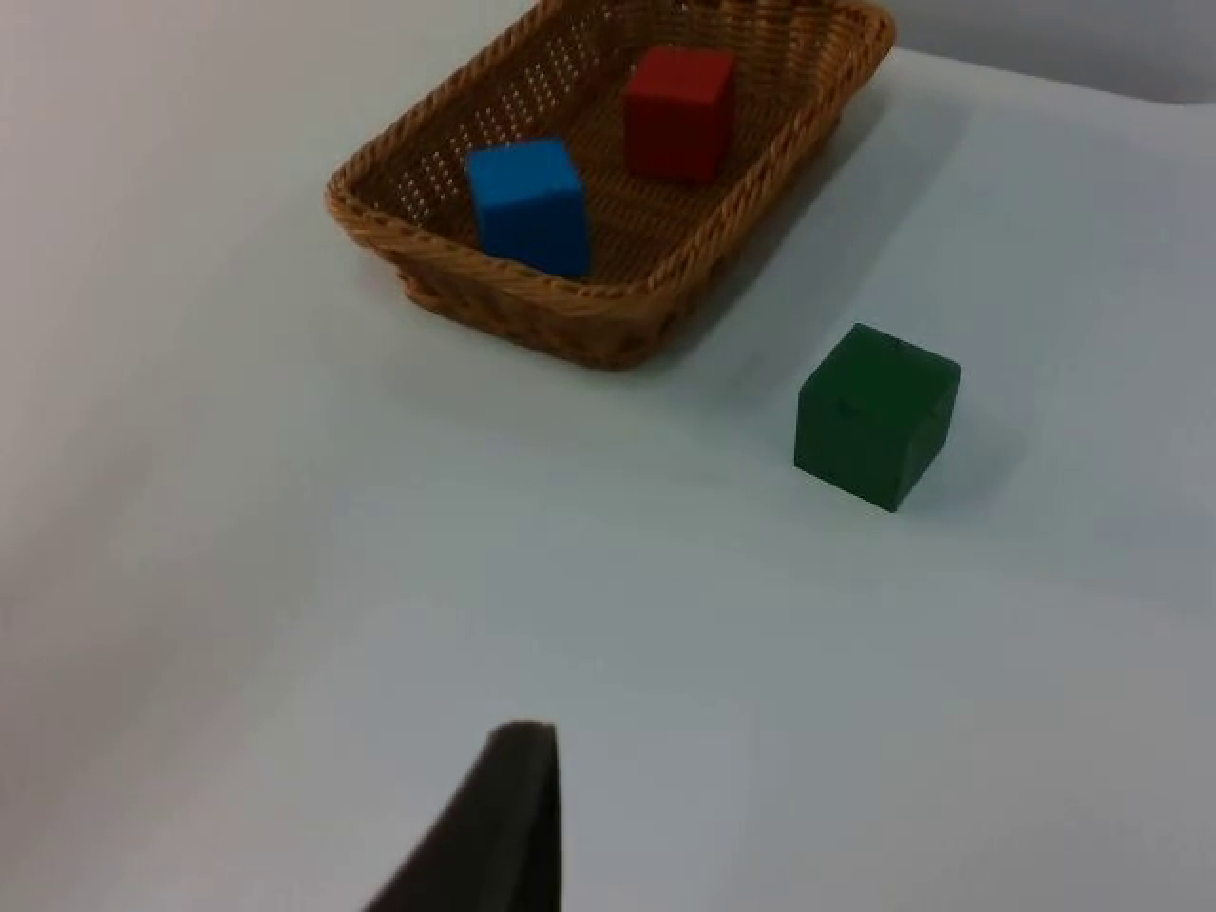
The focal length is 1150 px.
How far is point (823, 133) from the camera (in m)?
0.624
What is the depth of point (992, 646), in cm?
44.7
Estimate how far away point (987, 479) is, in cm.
50.1
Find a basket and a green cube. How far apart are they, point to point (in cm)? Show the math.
Basket: pixel (553, 293), depth ~ 50.0 cm
Green cube: pixel (874, 417), depth ~ 46.4 cm
Gap in the image plane ~ 14.2 cm
Depth gap = 50.0 - 46.4 = 3.6 cm
Distance = sqrt(gap in the image plane**2 + depth gap**2) = sqrt(14.2**2 + 3.6**2) = 14.6 cm
